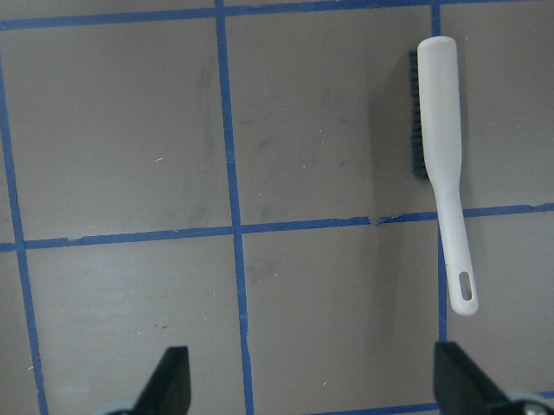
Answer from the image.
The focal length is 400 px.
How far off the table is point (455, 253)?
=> Approximately 0.077m
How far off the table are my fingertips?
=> Approximately 0.302m
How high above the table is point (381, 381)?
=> Approximately 0.000m
